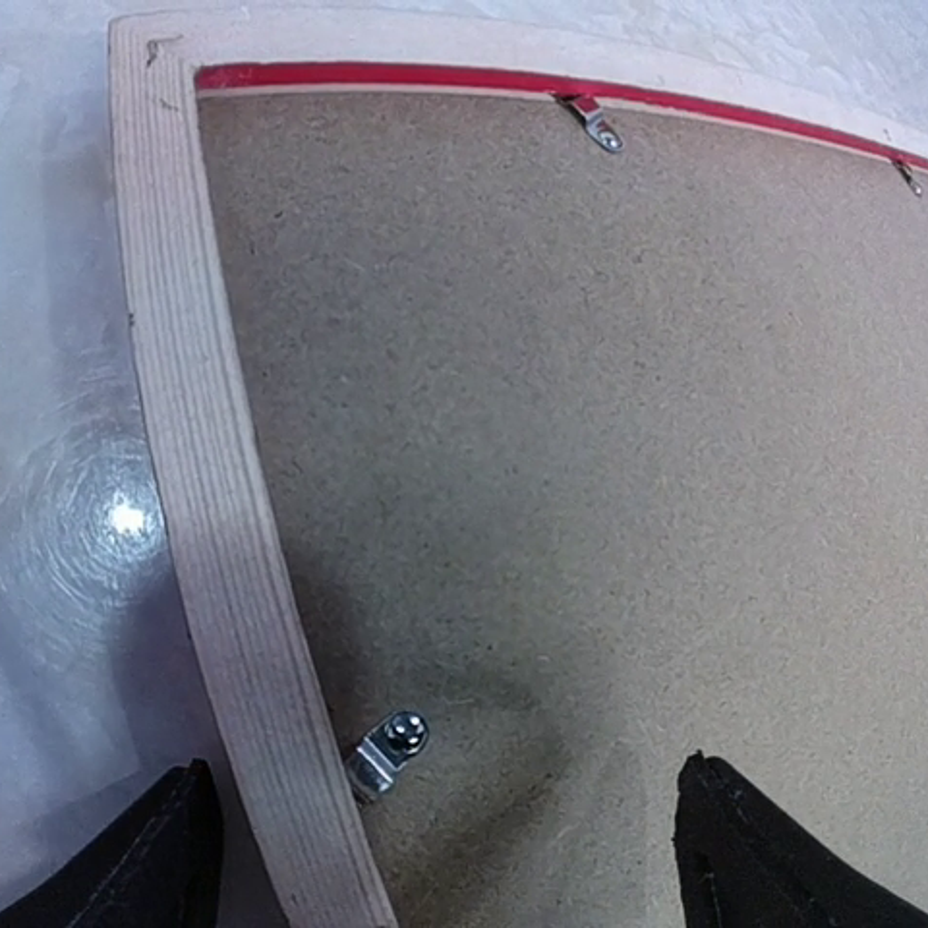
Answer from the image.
Input: Distance and direction, both horizontal and vertical, from the gripper's aim to the metal clip at (393, 743)? Reply in plain English.
Output: That's 0.8 cm left and 0.6 cm up.
